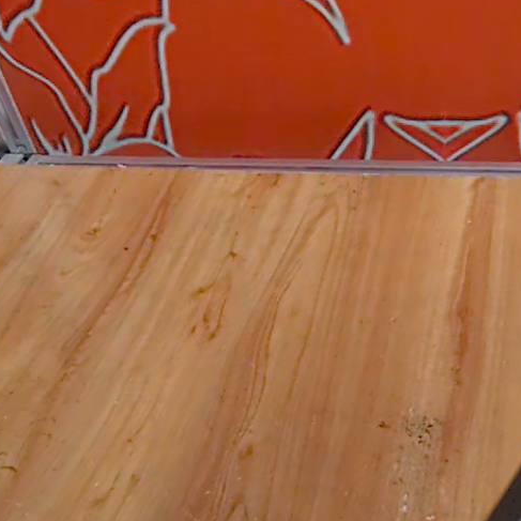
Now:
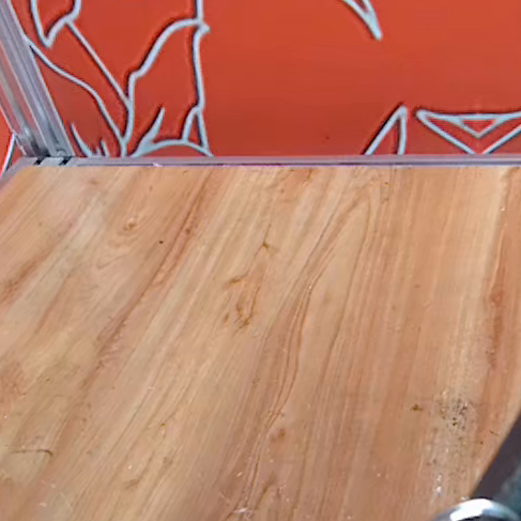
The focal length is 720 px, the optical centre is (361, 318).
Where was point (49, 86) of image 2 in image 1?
[8, 80]
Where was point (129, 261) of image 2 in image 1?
[94, 268]
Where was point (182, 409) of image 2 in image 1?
[149, 424]
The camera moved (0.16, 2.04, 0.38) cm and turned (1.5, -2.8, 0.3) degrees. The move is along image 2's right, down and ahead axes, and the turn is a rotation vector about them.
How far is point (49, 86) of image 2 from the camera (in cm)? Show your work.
Same point in image 1: (8, 80)
Lens distortion: small, but non-square pixels can throw off triangulation
Depth: about 71.0 cm
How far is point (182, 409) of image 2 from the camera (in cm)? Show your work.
Same point in image 1: (149, 424)
Lens distortion: small, but non-square pixels can throw off triangulation
Depth: about 43.0 cm
